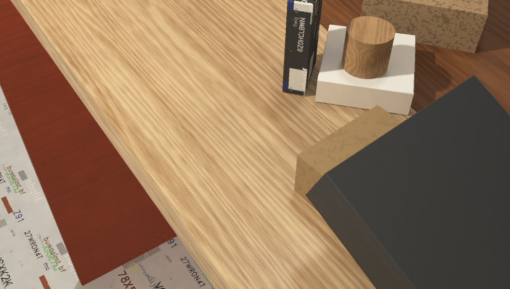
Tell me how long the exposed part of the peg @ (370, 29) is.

2.7cm

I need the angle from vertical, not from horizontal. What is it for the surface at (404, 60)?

90°

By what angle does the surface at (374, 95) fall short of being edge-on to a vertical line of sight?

0°

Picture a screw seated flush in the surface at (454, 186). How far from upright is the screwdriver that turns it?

22°

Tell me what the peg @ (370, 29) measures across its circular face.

3.0cm

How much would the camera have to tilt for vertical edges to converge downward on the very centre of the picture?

44°

